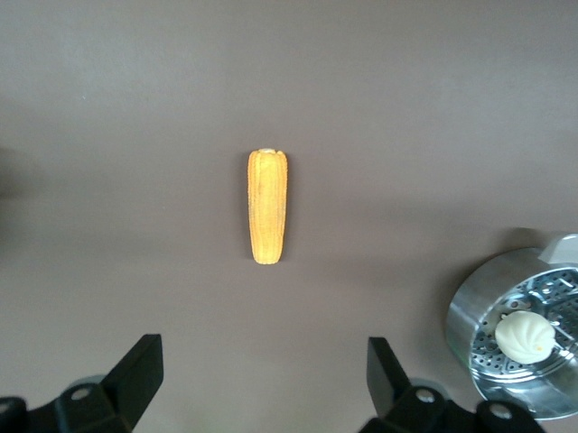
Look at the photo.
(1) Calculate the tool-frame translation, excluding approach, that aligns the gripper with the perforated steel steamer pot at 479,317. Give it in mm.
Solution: It's 259 mm to the right and 103 mm down.
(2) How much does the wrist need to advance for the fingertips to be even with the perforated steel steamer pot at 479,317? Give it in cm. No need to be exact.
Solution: 28 cm forward.
